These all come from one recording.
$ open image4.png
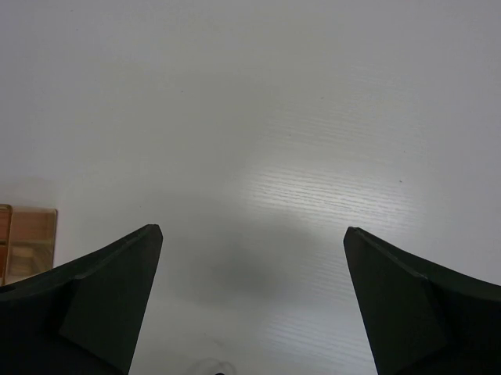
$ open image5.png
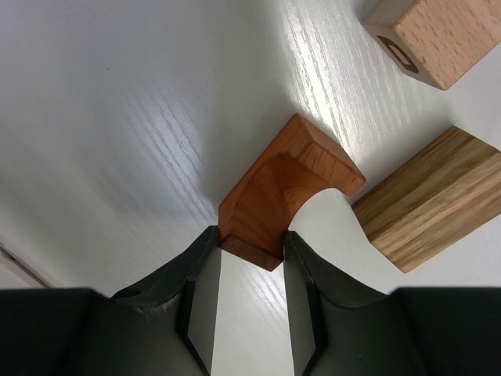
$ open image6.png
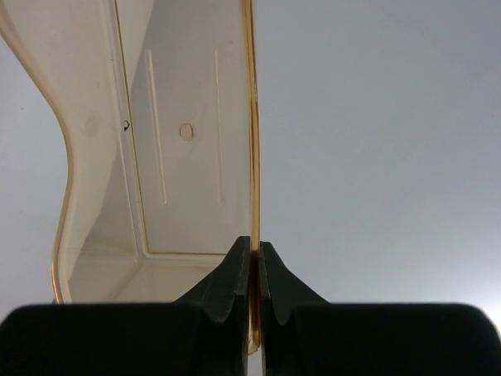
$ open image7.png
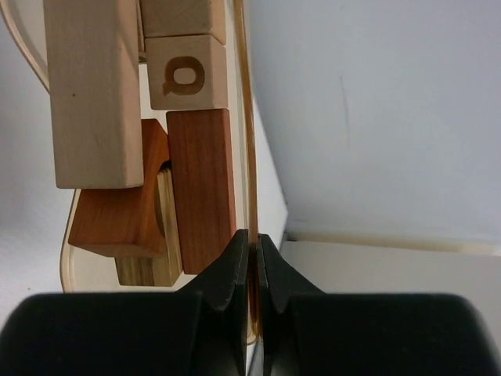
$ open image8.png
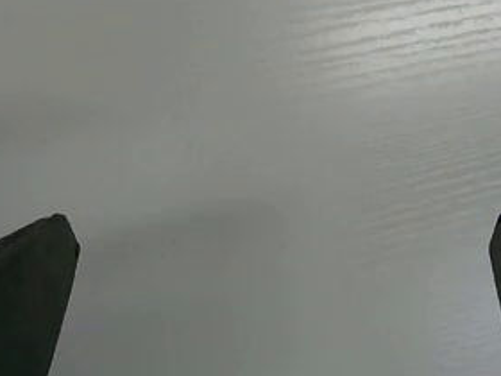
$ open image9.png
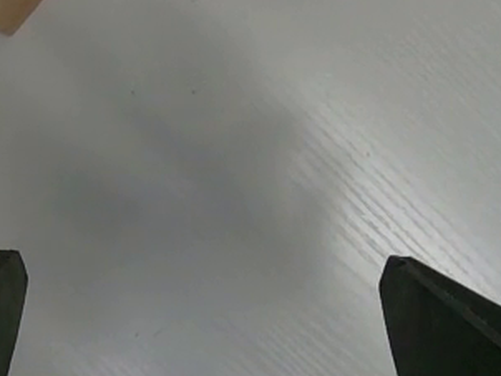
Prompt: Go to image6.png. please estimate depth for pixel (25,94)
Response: Approximately 22.0 centimeters

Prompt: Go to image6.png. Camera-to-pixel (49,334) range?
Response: Approximately 3.1 centimeters

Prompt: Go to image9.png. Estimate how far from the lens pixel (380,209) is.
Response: Approximately 29.9 centimeters

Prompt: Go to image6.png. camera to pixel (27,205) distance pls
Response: Approximately 28.9 centimeters

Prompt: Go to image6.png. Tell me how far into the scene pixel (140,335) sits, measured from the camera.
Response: Approximately 3.1 centimeters

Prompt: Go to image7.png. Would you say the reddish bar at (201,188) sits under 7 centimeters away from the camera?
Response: No

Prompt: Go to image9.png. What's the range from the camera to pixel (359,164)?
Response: Approximately 29.8 centimeters

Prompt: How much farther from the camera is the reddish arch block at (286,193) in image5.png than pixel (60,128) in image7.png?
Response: 3.0 centimeters

